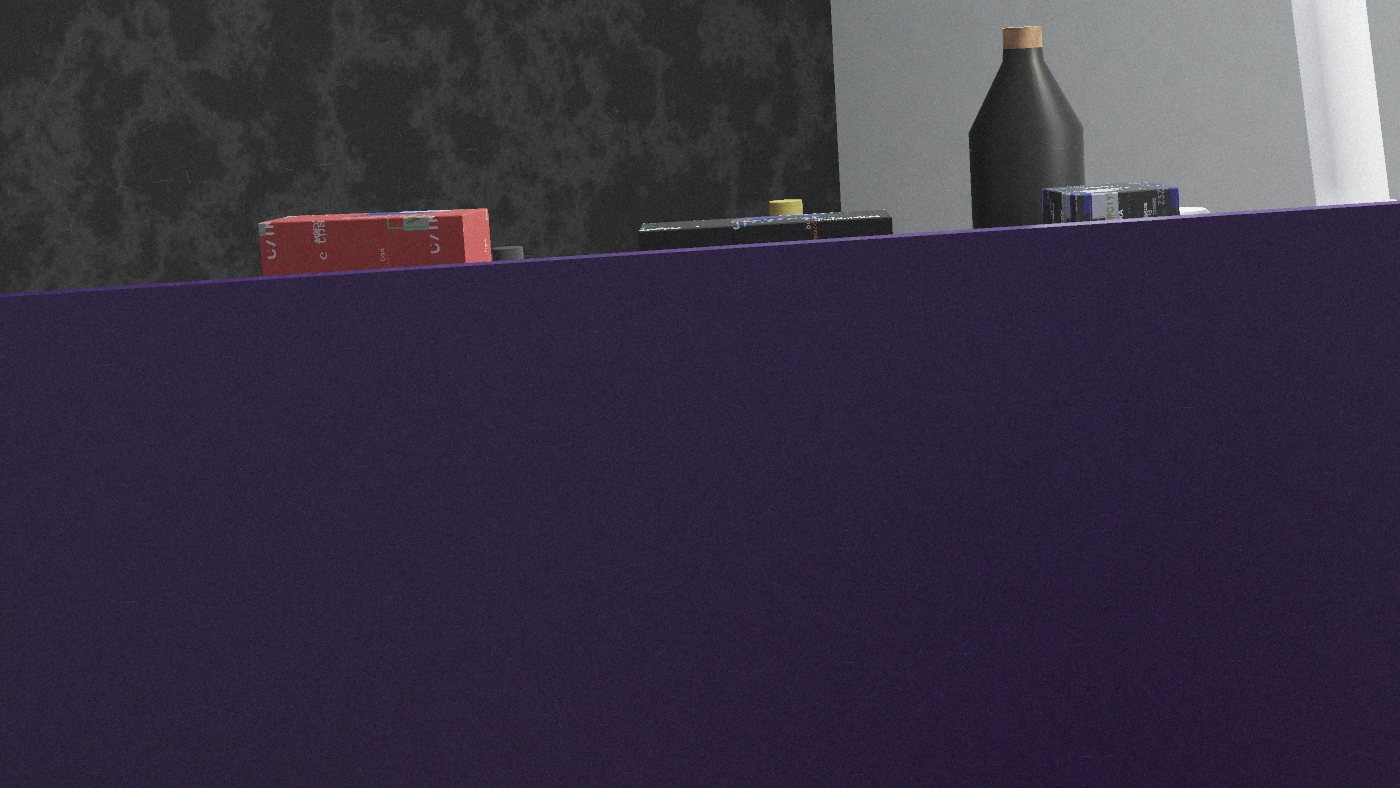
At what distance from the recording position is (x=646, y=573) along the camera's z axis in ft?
4.767

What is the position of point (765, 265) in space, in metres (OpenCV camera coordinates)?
(0.039, -0.076, 1.430)

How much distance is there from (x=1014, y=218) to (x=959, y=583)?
0.442 metres

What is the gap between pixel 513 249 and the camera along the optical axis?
2342mm

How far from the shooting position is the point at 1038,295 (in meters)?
1.445

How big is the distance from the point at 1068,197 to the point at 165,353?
0.607 meters

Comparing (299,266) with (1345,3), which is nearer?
(299,266)

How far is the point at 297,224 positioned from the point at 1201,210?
0.940 m

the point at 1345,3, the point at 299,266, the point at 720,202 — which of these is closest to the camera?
the point at 299,266

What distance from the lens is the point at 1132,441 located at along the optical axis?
146.3cm

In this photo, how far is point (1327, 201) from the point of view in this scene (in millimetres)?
2010

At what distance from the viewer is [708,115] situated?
5602 mm

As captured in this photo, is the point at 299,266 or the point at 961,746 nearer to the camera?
the point at 961,746

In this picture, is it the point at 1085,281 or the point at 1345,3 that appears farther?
the point at 1345,3

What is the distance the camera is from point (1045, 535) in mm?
1468

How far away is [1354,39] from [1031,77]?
13.26 inches

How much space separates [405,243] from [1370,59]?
82.4 centimetres

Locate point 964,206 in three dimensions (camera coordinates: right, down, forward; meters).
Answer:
(0.619, -0.439, 5.623)

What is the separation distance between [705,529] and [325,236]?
495mm

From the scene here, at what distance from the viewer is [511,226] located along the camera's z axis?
523.5cm

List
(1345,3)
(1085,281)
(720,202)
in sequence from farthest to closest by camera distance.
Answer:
1. (720,202)
2. (1345,3)
3. (1085,281)

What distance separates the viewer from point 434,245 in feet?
5.845

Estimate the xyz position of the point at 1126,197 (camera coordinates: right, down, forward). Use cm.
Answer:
(28.5, -13.1, 160.5)
